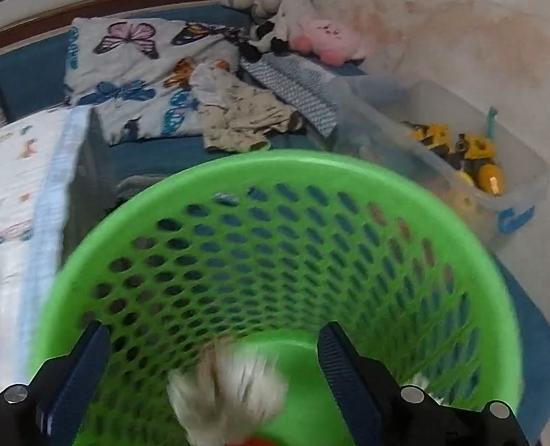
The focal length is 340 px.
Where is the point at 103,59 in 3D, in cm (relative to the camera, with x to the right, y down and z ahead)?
(-51.5, -53.1, 87.0)

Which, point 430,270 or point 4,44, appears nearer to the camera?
point 430,270

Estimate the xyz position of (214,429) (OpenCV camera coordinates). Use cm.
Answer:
(-2.9, 11.6, 16.0)

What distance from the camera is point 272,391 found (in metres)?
0.172

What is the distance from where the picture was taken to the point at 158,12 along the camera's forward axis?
0.978 metres

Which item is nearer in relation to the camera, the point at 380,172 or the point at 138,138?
the point at 380,172

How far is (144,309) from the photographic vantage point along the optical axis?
0.792 feet

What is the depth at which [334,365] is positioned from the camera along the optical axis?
9.6 centimetres

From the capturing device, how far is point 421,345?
221mm

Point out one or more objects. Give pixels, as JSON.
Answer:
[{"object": "green basket", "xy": [505, 301]}, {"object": "clear toy bin", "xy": [456, 160]}]

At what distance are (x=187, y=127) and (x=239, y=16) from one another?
551 millimetres

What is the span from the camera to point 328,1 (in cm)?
95.5

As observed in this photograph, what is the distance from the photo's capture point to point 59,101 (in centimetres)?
94.1

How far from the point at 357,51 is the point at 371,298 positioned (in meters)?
0.877

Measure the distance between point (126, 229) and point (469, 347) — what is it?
0.753 feet

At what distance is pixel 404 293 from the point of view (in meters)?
0.238

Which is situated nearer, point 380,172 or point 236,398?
point 236,398

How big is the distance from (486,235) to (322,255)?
16.10 inches
